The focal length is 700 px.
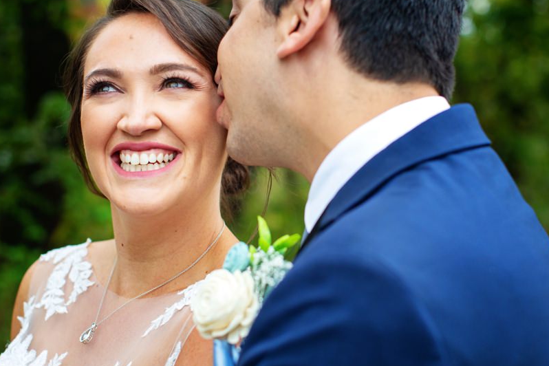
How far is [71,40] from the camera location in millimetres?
6163

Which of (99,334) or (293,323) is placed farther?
(99,334)

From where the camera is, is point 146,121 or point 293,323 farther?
point 146,121

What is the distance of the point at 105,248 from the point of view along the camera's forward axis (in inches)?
123

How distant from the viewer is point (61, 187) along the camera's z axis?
5958 millimetres

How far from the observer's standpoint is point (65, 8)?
5.73 meters

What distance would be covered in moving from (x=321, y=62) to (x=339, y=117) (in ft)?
0.47

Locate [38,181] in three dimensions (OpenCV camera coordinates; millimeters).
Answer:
(-1840, -13, 5531)

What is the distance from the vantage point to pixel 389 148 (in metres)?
1.55

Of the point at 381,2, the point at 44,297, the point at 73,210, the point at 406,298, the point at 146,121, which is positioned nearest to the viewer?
the point at 406,298

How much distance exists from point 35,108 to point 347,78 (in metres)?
4.93

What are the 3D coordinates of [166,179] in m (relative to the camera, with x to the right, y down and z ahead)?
(-0.37, -0.01, 2.40)

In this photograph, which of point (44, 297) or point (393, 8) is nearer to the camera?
point (393, 8)

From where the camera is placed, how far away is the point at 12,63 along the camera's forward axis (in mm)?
6308

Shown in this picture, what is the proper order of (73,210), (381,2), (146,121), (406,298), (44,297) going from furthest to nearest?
1. (73,210)
2. (44,297)
3. (146,121)
4. (381,2)
5. (406,298)

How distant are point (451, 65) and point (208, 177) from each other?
102 cm

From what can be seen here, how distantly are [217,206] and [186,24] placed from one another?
68 centimetres

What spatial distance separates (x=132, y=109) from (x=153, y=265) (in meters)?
0.60

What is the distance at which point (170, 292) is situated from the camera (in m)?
2.54

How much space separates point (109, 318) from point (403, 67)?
5.12 feet

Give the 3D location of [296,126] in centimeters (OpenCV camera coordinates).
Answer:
(5, -14, 173)

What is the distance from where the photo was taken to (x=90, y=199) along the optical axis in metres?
5.38

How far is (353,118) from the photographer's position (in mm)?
1624
